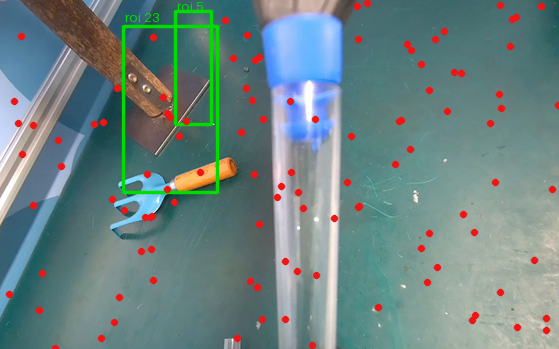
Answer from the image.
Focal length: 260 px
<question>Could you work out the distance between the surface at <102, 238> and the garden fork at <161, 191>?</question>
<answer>About 126 mm.</answer>
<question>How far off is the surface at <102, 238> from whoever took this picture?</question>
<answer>About 390 mm.</answer>
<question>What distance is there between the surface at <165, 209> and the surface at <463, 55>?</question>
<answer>About 390 mm.</answer>
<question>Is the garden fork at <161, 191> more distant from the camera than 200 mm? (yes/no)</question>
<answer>Yes.</answer>
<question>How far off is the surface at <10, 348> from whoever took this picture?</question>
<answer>About 374 mm.</answer>
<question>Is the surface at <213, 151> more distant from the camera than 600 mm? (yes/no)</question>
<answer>No.</answer>
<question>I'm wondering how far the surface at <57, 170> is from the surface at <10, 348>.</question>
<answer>About 248 mm.</answer>
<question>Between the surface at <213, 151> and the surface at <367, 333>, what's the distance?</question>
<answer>About 277 mm.</answer>
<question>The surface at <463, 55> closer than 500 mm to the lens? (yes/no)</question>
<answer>Yes.</answer>
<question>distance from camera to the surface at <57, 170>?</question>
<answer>About 477 mm.</answer>
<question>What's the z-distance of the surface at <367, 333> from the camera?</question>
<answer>About 199 mm.</answer>
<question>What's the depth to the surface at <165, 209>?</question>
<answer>About 361 mm.</answer>
